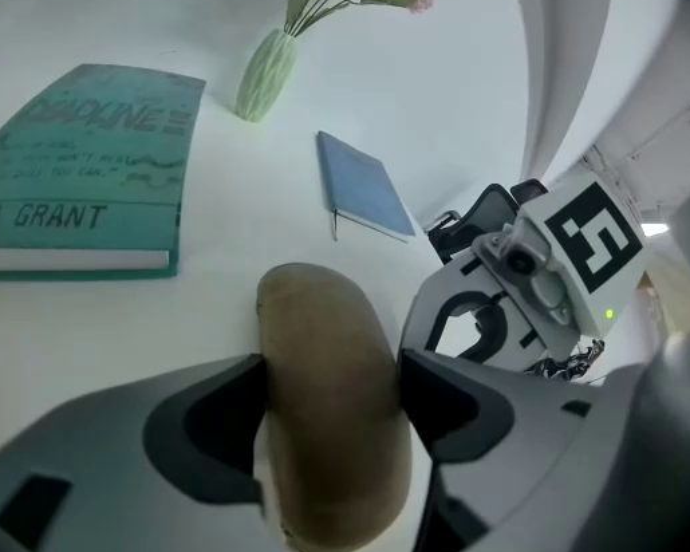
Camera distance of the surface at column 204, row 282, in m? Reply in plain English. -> The photo places the surface at column 204, row 282 at a depth of 0.113 m.
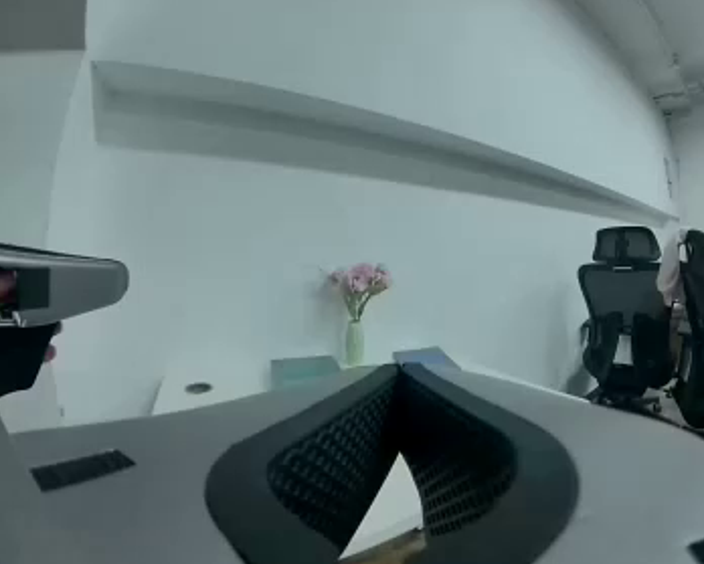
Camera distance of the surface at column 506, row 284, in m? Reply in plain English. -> The photo places the surface at column 506, row 284 at a depth of 1.248 m.
